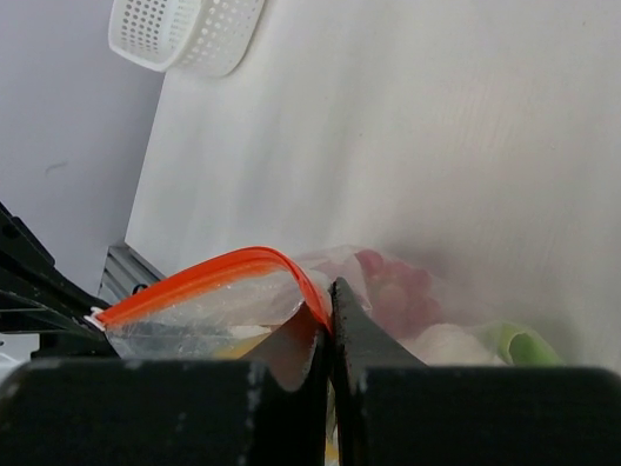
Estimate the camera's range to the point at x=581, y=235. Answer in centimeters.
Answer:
25.6
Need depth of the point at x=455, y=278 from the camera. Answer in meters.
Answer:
0.316
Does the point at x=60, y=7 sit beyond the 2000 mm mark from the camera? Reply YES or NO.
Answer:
NO
